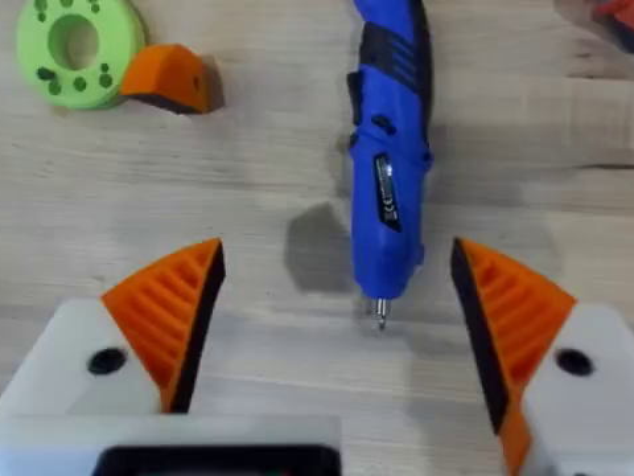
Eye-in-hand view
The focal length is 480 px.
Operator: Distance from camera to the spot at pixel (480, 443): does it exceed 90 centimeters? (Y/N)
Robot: N
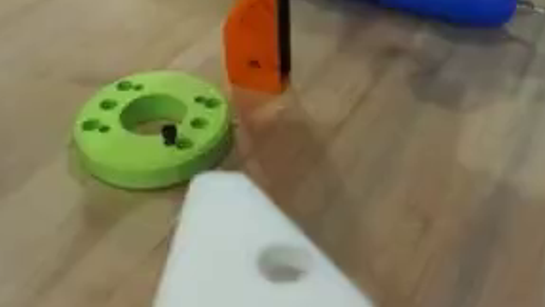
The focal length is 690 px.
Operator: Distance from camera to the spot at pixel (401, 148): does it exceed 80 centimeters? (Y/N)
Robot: N
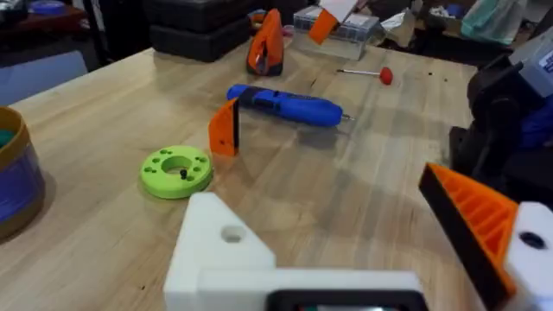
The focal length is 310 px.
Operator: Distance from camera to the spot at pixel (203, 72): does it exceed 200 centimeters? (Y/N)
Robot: N
